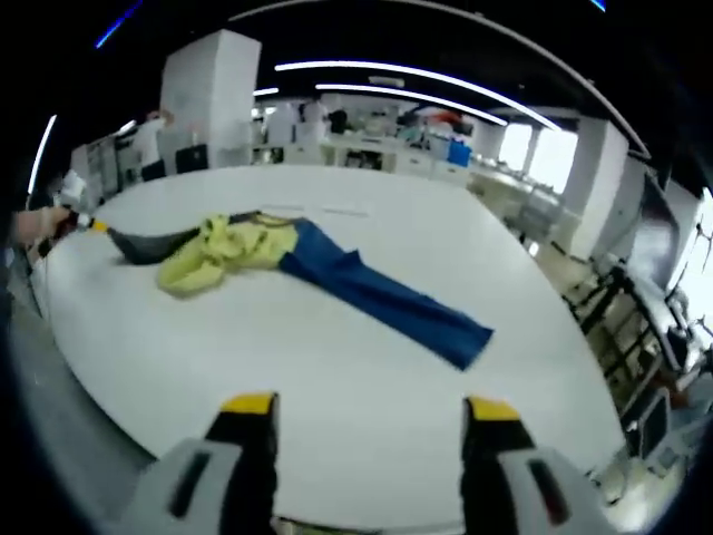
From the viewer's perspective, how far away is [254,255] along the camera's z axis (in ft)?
1.101

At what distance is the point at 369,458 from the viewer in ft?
0.533

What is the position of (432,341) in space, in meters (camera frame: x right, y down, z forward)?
(0.082, 0.066, 0.273)

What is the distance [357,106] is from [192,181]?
6.415m

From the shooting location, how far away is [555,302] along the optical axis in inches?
14.75

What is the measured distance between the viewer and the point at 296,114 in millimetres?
1941

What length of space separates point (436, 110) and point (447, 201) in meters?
6.618

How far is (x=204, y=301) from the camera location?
0.906 feet

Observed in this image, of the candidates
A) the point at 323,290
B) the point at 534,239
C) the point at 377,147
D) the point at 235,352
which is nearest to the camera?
the point at 235,352

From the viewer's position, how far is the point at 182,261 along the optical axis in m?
0.299

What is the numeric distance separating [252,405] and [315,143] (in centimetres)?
258.5

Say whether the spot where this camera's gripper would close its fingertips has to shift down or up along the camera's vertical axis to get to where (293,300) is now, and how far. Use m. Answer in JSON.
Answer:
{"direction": "up", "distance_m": 0.038}

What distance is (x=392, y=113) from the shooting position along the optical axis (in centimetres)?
530.5

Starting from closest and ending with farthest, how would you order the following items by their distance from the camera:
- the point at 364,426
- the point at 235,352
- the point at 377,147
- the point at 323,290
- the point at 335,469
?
1. the point at 335,469
2. the point at 364,426
3. the point at 235,352
4. the point at 323,290
5. the point at 377,147

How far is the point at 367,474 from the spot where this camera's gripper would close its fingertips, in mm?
105

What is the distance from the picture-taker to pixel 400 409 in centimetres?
20.4

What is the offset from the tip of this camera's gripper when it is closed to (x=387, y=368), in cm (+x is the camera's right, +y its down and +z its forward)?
(1.1, 3.2, 11.2)

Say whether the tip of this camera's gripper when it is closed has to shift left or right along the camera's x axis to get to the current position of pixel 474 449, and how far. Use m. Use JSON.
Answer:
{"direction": "right", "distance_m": 0.029}

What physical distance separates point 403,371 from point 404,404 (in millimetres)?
39

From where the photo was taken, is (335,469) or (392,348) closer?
(335,469)

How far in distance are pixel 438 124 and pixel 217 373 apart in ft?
22.924

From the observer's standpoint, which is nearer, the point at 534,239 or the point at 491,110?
the point at 534,239

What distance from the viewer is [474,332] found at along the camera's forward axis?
0.951 feet

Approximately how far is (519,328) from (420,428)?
0.234 meters

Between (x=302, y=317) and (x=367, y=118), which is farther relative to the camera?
(x=367, y=118)

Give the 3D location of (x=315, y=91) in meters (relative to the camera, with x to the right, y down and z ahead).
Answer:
(-1.379, -5.350, 4.611)

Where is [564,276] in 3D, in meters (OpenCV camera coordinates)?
(2.633, -0.140, 2.282)
